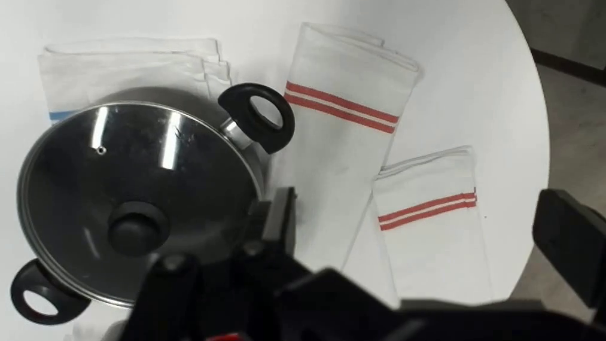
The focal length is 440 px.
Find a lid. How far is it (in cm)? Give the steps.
Position in the image: (140, 186)
Edge pixels: (31, 246), (231, 144)
Apparent size = sqrt((231 - 31)^2 + (246 - 144)^2) = 225 px
True size: about 24.4 cm
Distance = focal length * true size / apparent size = 440 * 24.4 / 225 = 47.7 cm
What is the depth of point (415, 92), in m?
0.558
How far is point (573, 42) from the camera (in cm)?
136.4
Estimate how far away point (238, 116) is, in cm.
43.5
